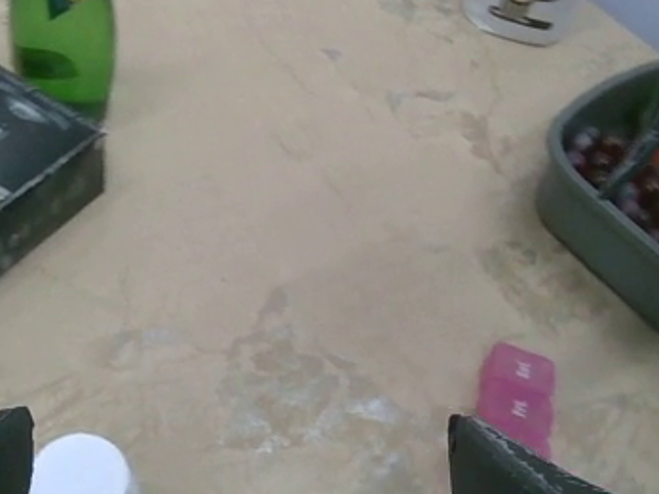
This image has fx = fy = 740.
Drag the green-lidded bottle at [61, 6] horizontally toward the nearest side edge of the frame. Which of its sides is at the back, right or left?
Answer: right
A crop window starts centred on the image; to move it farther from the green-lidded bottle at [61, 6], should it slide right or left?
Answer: right
